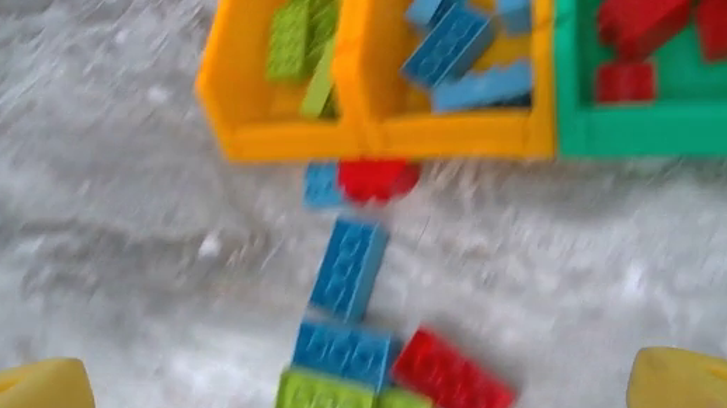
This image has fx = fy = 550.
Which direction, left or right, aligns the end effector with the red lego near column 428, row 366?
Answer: Relative to the end effector, the red lego near column 428, row 366 falls on the right.
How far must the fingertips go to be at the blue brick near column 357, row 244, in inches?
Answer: Straight-line range from the fingertips to the blue brick near column 357, row 244: 10.5 in.
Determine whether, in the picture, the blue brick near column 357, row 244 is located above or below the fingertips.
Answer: In the picture, the blue brick near column 357, row 244 is above the fingertips.
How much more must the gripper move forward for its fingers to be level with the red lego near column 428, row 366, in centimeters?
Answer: The red lego near column 428, row 366 lies ahead of the gripper tips, along the gripper axis, by 16.5 cm.
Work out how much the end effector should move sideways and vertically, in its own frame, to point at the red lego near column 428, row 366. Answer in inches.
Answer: The sideways and vertical offset from the gripper's axis to the red lego near column 428, row 366 is 1.6 in right and 6.3 in down.
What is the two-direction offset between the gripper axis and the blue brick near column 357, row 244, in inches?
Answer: To center the blue brick near column 357, row 244 on the tool axis, the gripper moves 0.1 in right and 4.9 in down.
